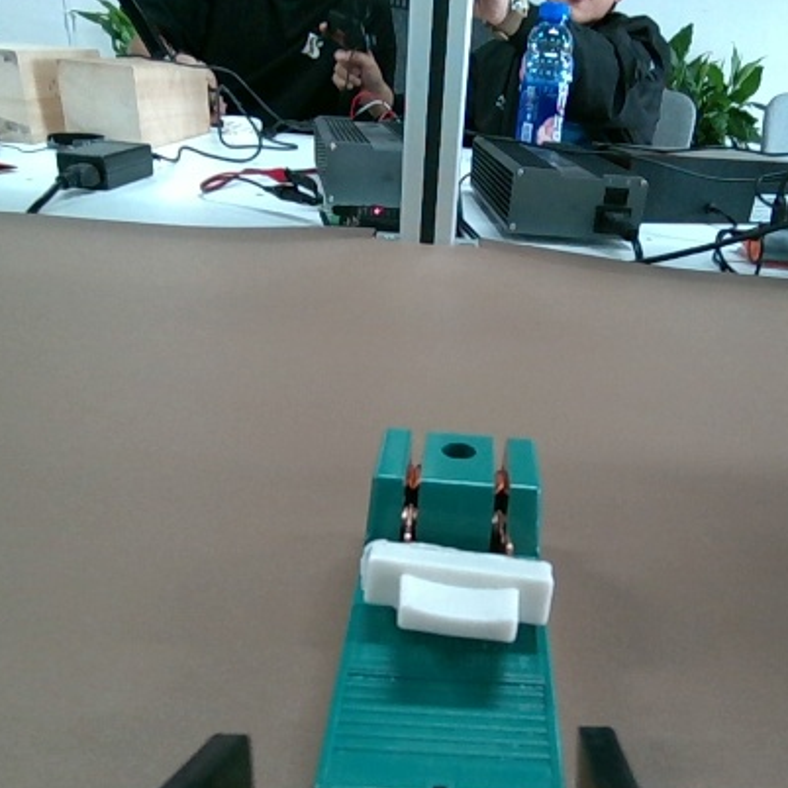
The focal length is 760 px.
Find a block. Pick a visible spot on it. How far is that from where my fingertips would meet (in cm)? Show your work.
Where the fingertips would meet: at (415, 760), depth ≈ 16.4 cm
Block: at (124, 100), depth ≈ 86.1 cm
Ahead = object depth − fingertip depth = 86.1 − 16.4 = 69.7 cm
Right of the fingertips ≈ -37.7 cm
Down from the fingertips ≈ -48.8 cm
Distance = √(ahead² + right² + down²) = √(69.7² + (-37.7)² + (-48.8)²) = 93.1 cm
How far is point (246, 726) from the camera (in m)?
0.168
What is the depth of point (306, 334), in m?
0.384
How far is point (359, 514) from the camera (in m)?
0.245
